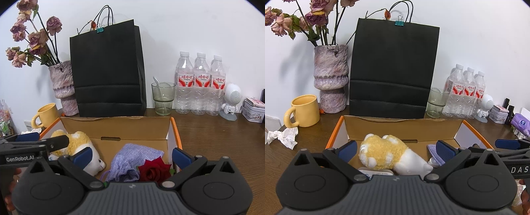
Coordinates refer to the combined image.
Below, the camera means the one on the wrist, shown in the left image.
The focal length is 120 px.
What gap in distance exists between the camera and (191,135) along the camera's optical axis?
322 millimetres

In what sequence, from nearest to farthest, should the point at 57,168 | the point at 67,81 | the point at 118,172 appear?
the point at 57,168, the point at 118,172, the point at 67,81

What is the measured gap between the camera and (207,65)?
337 millimetres

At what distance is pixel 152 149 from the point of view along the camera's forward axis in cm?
27.3

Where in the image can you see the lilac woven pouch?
[130, 158]

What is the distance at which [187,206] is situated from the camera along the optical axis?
0.126 feet

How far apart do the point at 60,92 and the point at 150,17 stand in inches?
17.78

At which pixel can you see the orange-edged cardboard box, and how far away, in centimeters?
[173,127], 24.2 centimeters

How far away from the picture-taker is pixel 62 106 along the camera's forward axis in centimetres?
49.0

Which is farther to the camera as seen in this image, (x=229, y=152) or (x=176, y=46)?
(x=176, y=46)

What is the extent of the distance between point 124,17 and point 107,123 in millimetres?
398

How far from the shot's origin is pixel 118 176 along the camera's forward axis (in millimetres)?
176

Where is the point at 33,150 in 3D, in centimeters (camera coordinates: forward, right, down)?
(8.6, -9.6, 3.0)

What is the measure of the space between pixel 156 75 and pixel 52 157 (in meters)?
0.429

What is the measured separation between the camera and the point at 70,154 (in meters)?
0.230

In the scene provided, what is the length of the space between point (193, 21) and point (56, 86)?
0.584m

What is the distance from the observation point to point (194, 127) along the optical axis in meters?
0.356

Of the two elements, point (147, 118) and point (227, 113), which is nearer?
point (147, 118)

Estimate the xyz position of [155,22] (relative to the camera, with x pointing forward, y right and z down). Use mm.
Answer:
(333, 80, -345)
